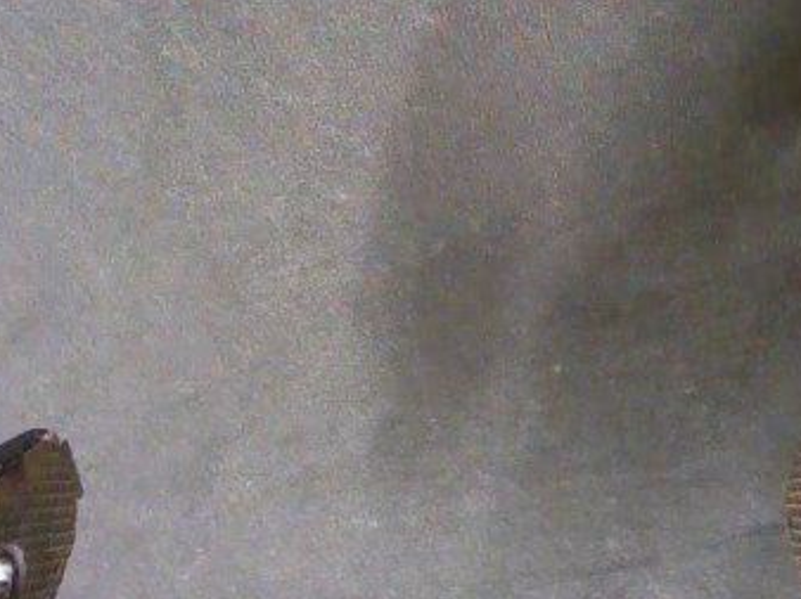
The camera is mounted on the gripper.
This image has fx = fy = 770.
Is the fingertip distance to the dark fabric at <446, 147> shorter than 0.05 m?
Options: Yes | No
No

